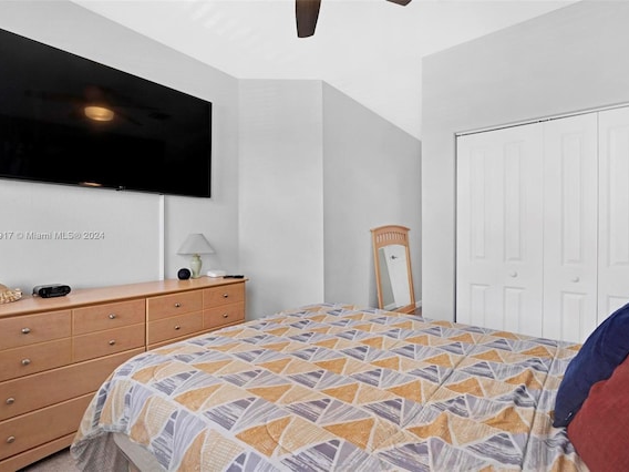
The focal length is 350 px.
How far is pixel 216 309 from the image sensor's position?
281 cm

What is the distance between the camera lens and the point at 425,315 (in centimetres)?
324

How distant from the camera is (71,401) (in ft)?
6.45

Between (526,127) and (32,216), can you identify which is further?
(526,127)

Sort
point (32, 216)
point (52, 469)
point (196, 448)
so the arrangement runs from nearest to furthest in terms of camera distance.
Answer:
point (196, 448), point (52, 469), point (32, 216)

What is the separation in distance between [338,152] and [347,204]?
0.62m

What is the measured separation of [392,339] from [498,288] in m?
1.58

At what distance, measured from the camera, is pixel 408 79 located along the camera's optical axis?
364 centimetres

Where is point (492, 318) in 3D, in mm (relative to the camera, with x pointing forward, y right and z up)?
(2857, 1464, -679)

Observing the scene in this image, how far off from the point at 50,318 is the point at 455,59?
3.48 meters

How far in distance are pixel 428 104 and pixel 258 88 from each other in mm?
1767

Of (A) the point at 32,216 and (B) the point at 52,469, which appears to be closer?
(B) the point at 52,469

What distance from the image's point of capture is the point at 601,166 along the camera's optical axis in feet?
7.74

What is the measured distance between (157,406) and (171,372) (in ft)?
0.51

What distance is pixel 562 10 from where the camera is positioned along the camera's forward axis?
8.18 feet

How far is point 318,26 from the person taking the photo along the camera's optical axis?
107 inches

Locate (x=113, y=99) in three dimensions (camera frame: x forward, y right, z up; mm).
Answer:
(2600, -1493, 1017)

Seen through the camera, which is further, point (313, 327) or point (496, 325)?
point (496, 325)

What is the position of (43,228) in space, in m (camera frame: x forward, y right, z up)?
(2.30, -1.78, 0.05)

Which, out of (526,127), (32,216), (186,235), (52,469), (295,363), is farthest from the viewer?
(186,235)

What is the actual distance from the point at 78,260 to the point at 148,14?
188cm

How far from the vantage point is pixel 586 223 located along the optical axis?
2.41 meters

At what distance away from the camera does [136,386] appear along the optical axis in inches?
49.1
